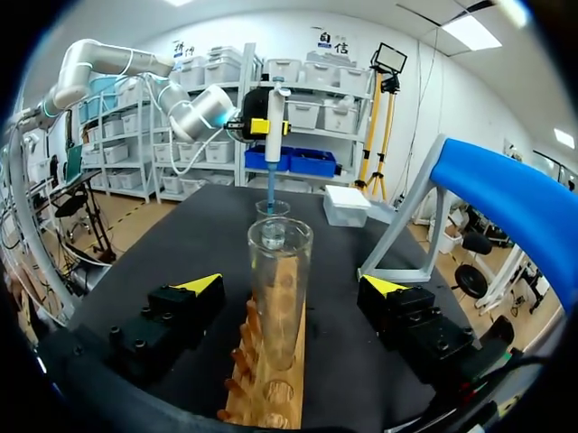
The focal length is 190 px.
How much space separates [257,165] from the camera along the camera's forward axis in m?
1.70

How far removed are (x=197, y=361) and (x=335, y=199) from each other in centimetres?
43.8

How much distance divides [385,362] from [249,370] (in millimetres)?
170

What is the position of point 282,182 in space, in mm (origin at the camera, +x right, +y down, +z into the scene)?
(-121, -316, 2108)

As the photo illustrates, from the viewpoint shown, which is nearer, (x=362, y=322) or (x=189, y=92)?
(x=362, y=322)

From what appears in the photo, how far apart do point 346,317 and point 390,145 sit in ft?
7.72

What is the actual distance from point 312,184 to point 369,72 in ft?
4.50

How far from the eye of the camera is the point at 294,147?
2.20 meters

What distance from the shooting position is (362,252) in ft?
1.27

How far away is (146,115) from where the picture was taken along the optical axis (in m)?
1.74

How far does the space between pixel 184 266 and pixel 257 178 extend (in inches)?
74.52

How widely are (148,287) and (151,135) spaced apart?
2.23m

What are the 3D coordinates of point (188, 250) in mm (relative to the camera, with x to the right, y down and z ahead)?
(-210, 79, 335)

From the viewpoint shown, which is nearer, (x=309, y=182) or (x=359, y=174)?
(x=359, y=174)

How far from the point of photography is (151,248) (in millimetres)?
314

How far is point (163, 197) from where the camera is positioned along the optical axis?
6.614ft

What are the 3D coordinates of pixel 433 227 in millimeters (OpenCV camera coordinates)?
(1618, 195, 1766)

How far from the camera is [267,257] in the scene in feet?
0.21

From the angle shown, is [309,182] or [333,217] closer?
[333,217]

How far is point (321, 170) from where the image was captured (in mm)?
1686

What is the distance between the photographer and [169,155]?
1.74 metres

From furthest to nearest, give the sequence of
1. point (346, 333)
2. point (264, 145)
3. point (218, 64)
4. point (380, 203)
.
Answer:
point (264, 145) > point (218, 64) > point (380, 203) > point (346, 333)

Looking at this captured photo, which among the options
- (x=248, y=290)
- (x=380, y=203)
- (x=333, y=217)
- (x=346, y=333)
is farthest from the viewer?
(x=380, y=203)
